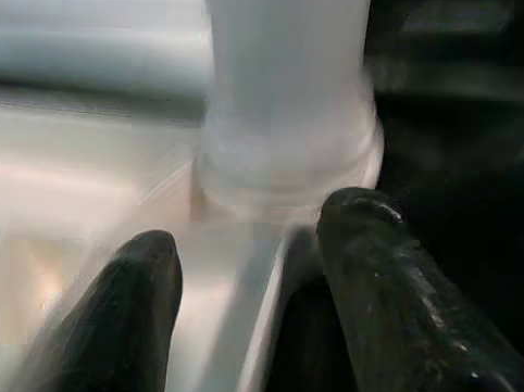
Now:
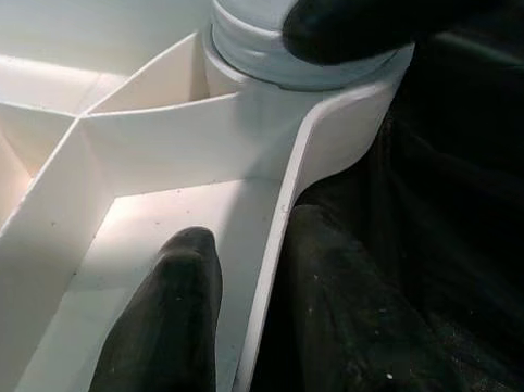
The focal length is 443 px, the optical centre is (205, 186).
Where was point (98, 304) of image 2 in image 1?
hidden
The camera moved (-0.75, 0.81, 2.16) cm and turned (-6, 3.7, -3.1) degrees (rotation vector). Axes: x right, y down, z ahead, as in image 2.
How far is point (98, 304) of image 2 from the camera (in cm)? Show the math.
Same point in image 1: hidden, so can't triangulate
Estimated depth ~ 12.2 cm
